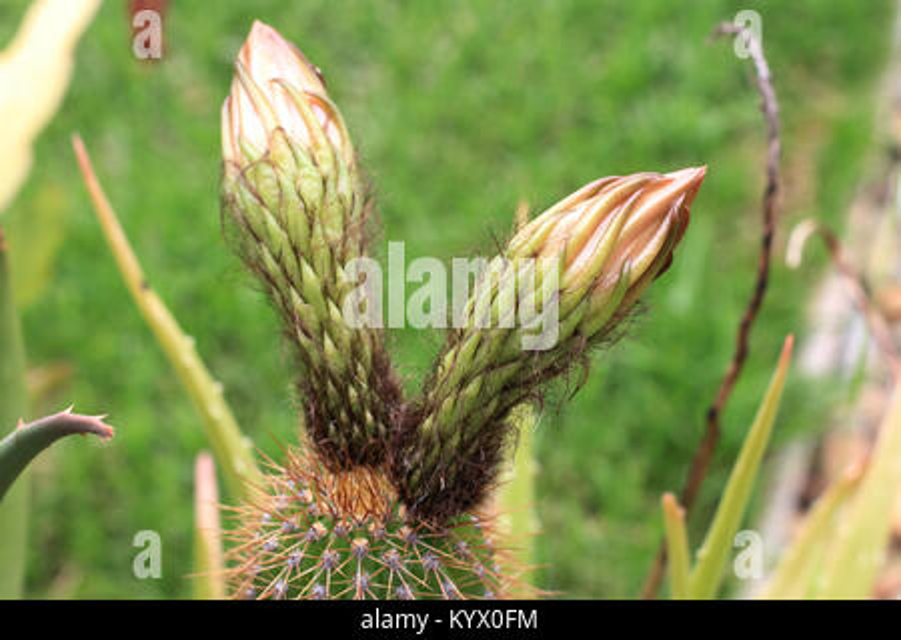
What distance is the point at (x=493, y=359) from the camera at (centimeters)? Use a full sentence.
The z-distance from the camera to the point at (x=493, y=359) is 28.6 cm.

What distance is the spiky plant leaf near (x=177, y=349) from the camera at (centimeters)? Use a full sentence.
The z-distance from the camera to the spiky plant leaf near (x=177, y=349) is 38.2 cm.

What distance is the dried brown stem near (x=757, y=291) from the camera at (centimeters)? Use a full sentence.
The z-distance from the camera to the dried brown stem near (x=757, y=291) is 35.9 cm.

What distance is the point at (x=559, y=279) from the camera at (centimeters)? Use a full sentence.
The z-distance from the camera to the point at (x=559, y=279) is 27.2 cm.

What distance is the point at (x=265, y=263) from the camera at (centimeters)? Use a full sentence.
The z-distance from the camera to the point at (x=265, y=263) is 29.3 cm.

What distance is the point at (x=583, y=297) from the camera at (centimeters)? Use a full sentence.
The z-distance from the camera to the point at (x=583, y=297) is 27.4 cm.

